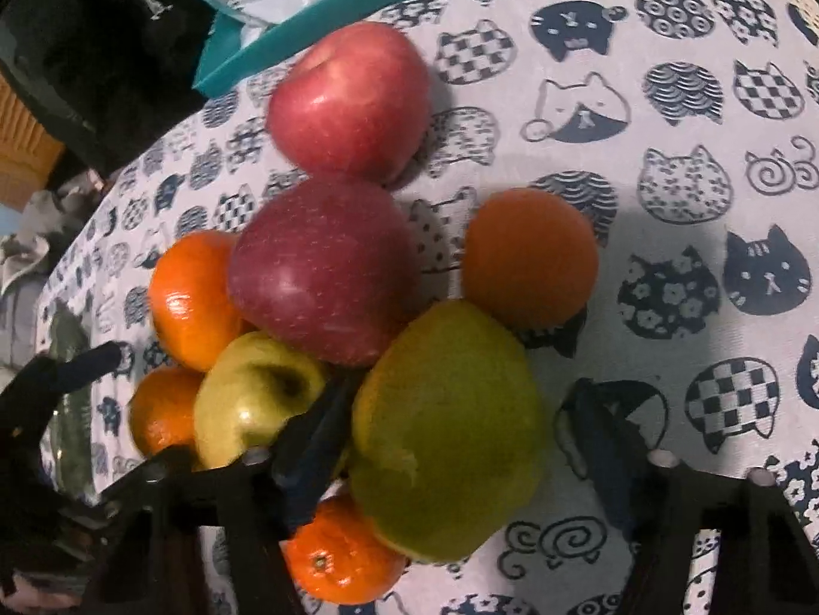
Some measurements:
Which side of the small mandarin at (340, 556) is the midpoint between the orange at (530, 257) and the small mandarin at (340, 556), left or right?
Answer: Right.
If a vertical crop line were drawn between the small mandarin at (340, 556) and the orange at (530, 257), which side, left or right, should you keep to retain the orange at (530, 257)?
Answer: Right.
Which of the orange at (530, 257) or the small mandarin at (340, 556) would a wiper moving downward from the image's top border reach sooner?
Answer: The orange.
